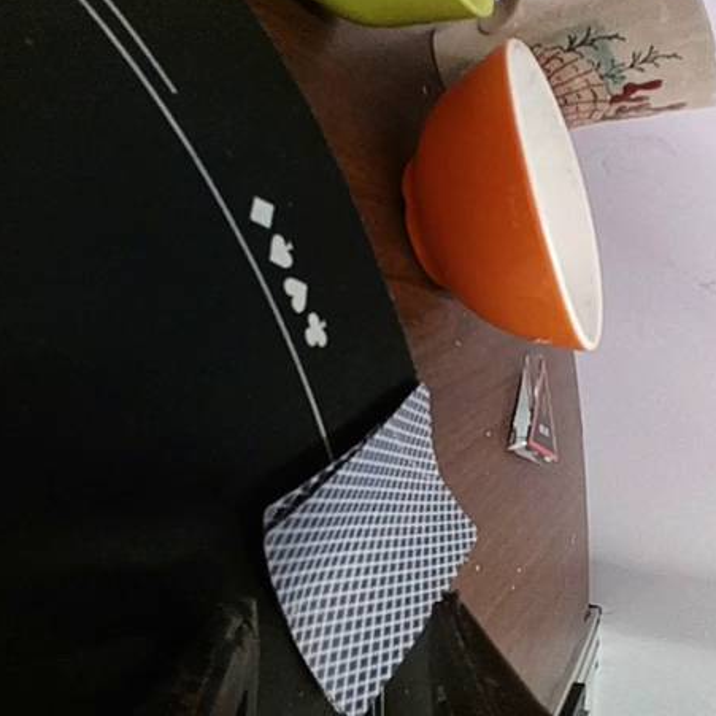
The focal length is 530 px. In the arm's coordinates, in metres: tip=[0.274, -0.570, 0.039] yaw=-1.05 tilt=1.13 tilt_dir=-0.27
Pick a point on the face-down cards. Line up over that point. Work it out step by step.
Face-down cards: pixel (364, 565)
Where the gripper would land: (264, 610)
Gap right in the image ≈ 0.031 m
Gap up in the image ≈ 0.006 m
Image right, in the arm's axes = (cos(yaw), sin(yaw)) = (cos(-1.05), sin(-1.05)) = (0.498, -0.867)
Image up, in the arm's axes = (-sin(yaw), cos(yaw)) = (0.867, 0.498)
Move = gap right * image right + gap up * image up = 0.031 * (0.498, -0.867) + 0.006 * (0.867, 0.498) = (0.021, -0.024) m
New position = tip + move = (0.274, -0.570) + (0.021, -0.024) = (0.295, -0.594) m
Distance to move = sqrt(0.021^2 + (-0.024)^2) = 0.032 m
Already lined up (within 0.02 m)? 0.032 >= 0.02, so no
